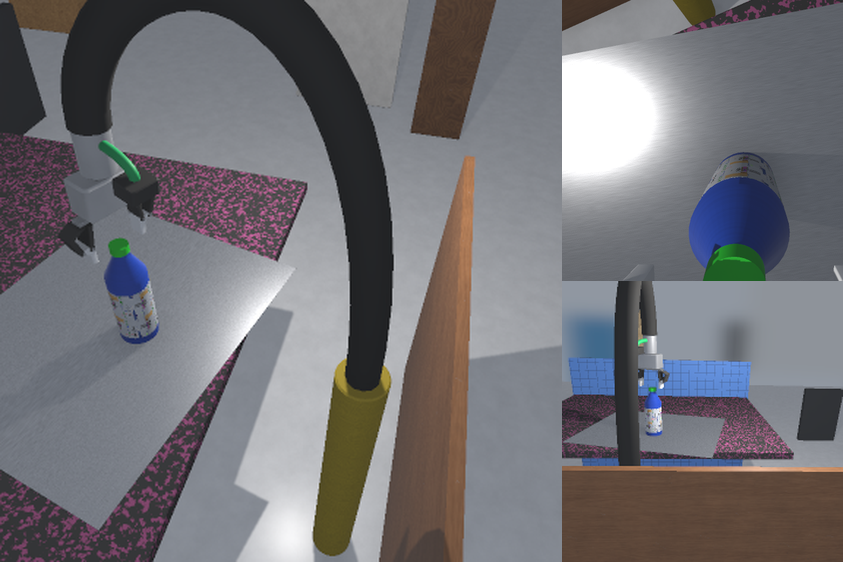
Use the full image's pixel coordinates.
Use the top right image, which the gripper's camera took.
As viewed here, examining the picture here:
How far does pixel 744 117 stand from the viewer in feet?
1.05

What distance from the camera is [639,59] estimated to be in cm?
33.1

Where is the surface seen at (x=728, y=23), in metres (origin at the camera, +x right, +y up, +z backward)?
(0.027, 0.124, -0.312)

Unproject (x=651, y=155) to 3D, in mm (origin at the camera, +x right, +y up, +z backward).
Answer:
(-55, -17, -342)

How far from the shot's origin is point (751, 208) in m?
0.18

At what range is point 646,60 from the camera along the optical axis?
330 mm

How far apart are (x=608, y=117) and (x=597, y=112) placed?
0.01 m

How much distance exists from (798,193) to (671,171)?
5.68 inches

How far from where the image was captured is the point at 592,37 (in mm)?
979

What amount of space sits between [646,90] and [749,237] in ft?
0.72

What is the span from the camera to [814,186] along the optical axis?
316 mm

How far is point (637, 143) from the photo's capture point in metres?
0.34

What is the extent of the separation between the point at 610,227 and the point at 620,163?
7.5 cm

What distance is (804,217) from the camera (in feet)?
1.06

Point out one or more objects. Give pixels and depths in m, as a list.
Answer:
- bottle (739, 225): 0.166 m
